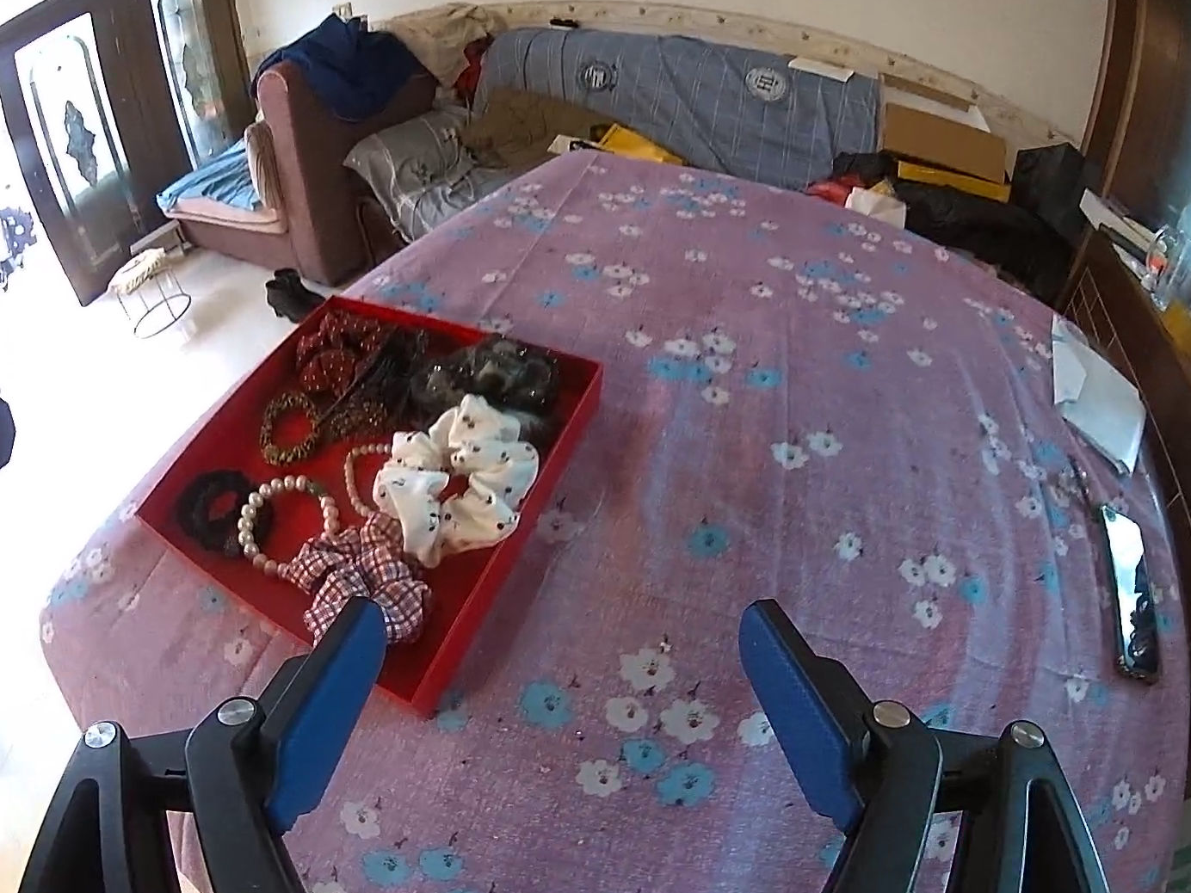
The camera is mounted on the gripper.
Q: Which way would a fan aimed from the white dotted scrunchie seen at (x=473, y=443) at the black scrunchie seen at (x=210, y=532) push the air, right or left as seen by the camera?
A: Left
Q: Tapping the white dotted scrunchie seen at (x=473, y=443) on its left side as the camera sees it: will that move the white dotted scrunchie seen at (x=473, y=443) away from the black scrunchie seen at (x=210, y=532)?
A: Yes
